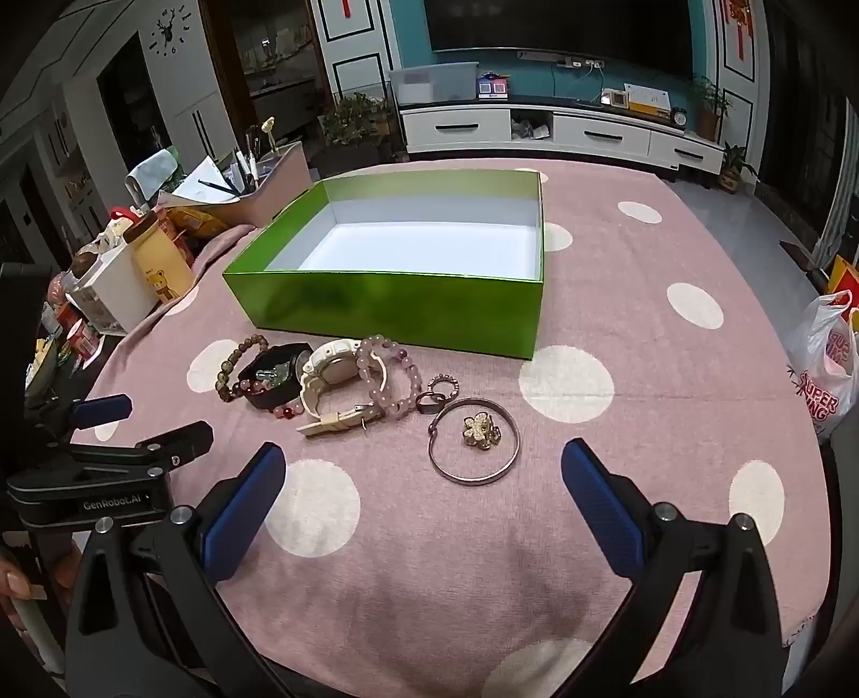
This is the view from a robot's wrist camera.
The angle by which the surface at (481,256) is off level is 1 degree.
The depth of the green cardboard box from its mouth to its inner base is 7.1 cm.
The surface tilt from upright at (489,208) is 1 degree.
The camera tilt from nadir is 41 degrees.
